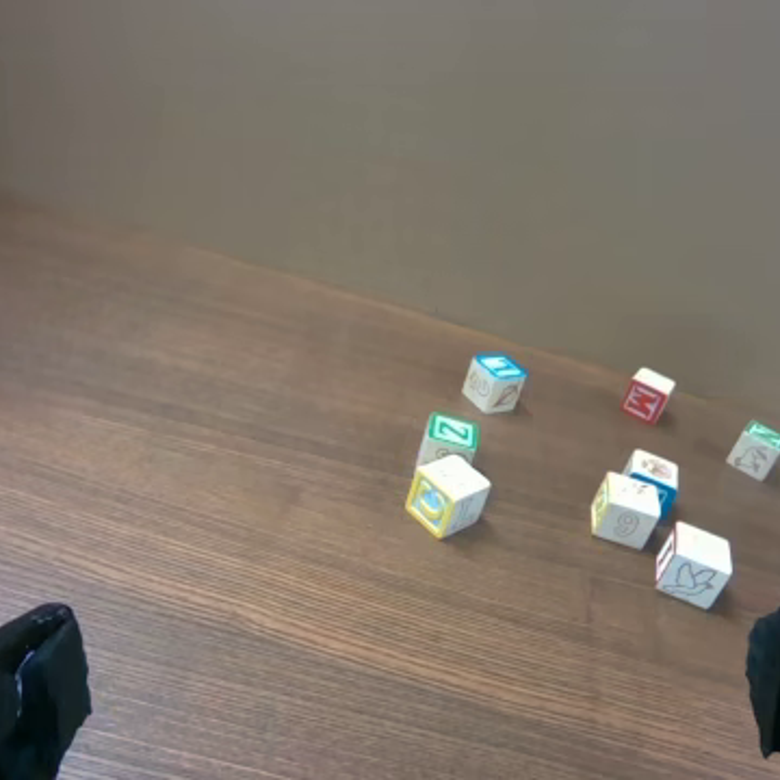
Input: What's the grasp width for the airplane cube at (x=696, y=553) in cm? Reply in plain English.
Output: 3.5 centimeters, roughly.
Input: the depth at the airplane cube at (x=696, y=553) in cm? Reply in plain English.
Output: Maybe 37.5 centimeters.
